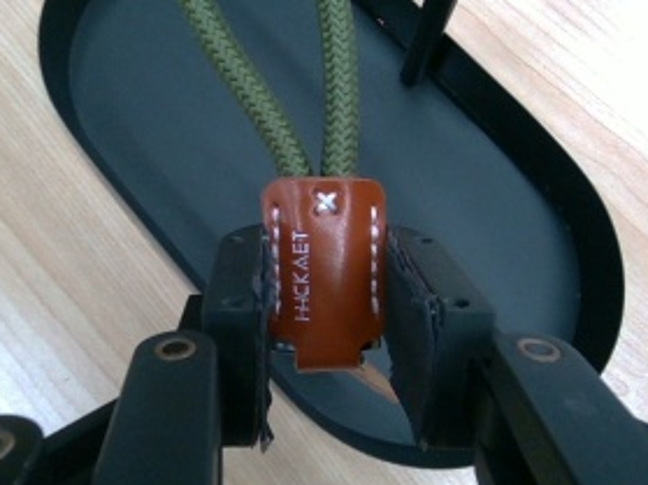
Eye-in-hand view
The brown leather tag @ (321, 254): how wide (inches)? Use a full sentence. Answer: The breadth of the brown leather tag @ (321, 254) is about 0.7 inches.
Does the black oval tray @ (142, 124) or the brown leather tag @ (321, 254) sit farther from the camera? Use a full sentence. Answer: Looking at the black oval tray @ (142, 124) and the brown leather tag @ (321, 254), the one further back is the black oval tray.
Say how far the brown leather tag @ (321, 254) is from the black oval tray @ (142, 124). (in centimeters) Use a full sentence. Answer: The estimated distance from the black oval tray @ (142, 124) to the brown leather tag @ (321, 254) is 19.1 centimeters.
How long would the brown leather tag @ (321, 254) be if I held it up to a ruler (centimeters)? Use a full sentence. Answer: The estimate for the length of the brown leather tag @ (321, 254) is 3.2 centimeters.
